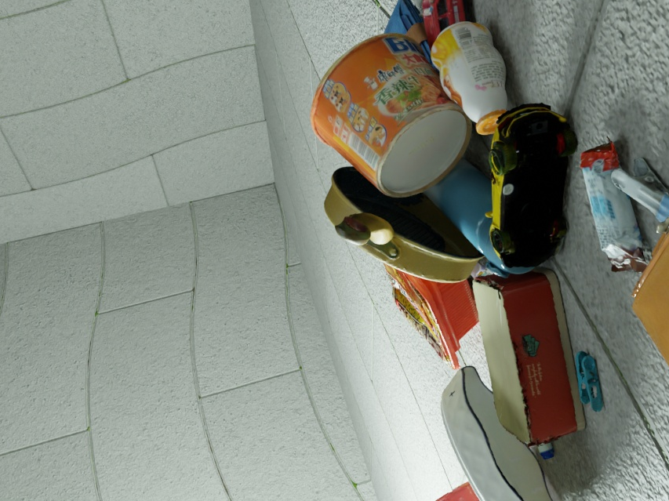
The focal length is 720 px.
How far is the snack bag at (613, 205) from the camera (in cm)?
54.2
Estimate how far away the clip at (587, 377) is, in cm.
66.6
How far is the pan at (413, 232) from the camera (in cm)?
75.1
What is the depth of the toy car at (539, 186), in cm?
62.8
